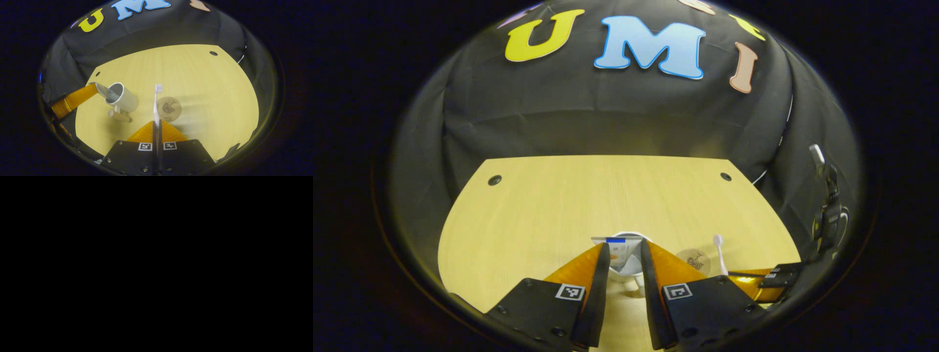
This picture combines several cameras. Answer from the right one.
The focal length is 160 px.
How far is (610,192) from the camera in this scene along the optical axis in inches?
16.79

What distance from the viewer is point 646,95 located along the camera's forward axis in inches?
18.44

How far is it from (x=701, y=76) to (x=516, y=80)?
692 millimetres

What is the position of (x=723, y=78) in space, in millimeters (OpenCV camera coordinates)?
(398, -465, 406)

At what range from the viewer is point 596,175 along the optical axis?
47.8cm

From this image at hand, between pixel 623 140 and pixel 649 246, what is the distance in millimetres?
503

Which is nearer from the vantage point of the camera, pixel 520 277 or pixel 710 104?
pixel 520 277

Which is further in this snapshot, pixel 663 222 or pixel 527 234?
pixel 663 222

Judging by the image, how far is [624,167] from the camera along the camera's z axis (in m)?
0.531

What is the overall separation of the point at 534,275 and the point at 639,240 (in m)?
0.241

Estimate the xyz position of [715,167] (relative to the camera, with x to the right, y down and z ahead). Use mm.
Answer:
(415, -66, 627)

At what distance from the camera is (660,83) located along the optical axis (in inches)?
17.21

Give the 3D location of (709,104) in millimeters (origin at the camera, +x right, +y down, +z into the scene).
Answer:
(334, -341, 492)

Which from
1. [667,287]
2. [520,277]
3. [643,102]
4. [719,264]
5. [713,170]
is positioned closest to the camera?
[667,287]

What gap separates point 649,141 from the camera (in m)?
0.588

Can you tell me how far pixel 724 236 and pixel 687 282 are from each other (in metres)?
0.368

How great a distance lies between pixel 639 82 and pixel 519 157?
0.546 m

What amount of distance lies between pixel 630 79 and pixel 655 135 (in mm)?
264

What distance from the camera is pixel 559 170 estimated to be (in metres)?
0.474

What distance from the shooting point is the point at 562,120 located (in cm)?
50.1

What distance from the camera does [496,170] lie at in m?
0.428

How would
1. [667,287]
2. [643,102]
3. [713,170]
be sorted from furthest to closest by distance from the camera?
[713,170], [643,102], [667,287]

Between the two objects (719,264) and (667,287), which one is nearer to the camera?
(667,287)
